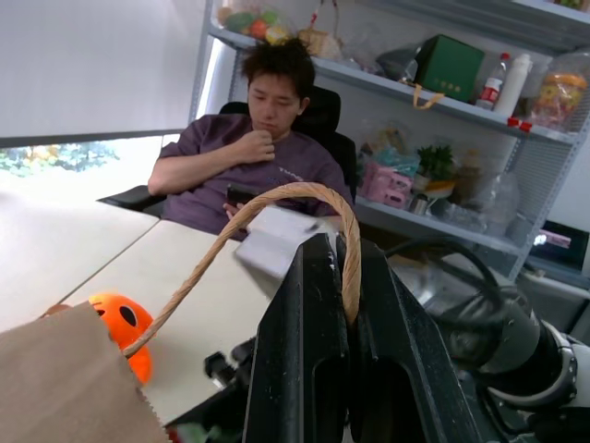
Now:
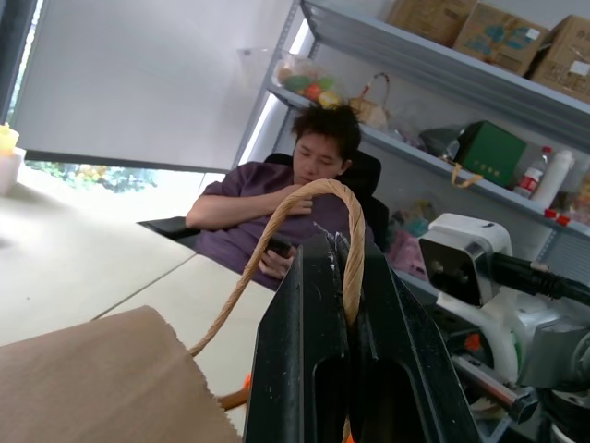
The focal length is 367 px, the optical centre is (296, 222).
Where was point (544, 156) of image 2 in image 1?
[502, 64]
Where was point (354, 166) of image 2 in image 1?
[312, 103]
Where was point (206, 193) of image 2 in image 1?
[163, 156]
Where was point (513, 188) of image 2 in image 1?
[475, 101]
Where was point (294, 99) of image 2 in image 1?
[239, 40]
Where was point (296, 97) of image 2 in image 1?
[241, 37]
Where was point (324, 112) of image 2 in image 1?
[273, 49]
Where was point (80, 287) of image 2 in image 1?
[36, 275]
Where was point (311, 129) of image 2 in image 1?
[262, 70]
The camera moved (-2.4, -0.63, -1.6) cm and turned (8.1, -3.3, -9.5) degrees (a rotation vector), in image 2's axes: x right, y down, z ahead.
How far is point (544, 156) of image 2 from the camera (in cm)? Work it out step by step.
Match in image 1: (502, 64)
Lens distortion: small
Without the rotation = (502, 64) rotated by (-8.1, 3.3, 9.5) degrees = (540, 155)
Disparity in x = 540 - 544 = -4 px, too small to triangulate
Estimated depth ≈ 134.4 cm
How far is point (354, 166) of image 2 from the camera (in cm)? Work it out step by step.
Match in image 1: (312, 103)
Lens distortion: small
Without the rotation = (312, 103) rotated by (-8.1, 3.3, 9.5) degrees = (347, 163)
Disparity in x = 347 - 354 = -7 px, too small to triangulate
Estimated depth ≈ 116.7 cm
